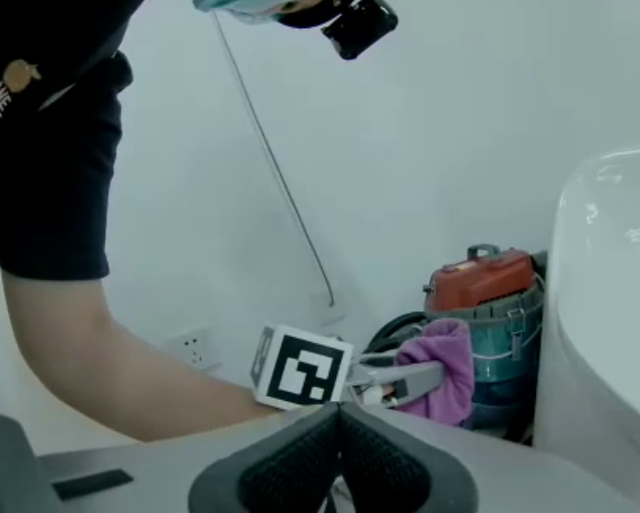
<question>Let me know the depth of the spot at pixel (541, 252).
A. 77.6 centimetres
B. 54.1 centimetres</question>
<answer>B.</answer>
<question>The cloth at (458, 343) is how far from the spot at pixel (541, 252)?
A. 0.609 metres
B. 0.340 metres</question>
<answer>A.</answer>
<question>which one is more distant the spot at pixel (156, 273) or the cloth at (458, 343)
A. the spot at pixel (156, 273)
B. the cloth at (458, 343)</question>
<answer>A.</answer>
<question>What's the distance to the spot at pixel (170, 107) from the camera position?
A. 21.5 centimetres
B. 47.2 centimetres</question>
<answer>B.</answer>
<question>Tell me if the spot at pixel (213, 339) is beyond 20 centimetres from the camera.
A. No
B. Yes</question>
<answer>B.</answer>
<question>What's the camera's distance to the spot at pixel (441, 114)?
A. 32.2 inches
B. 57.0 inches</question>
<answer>A.</answer>
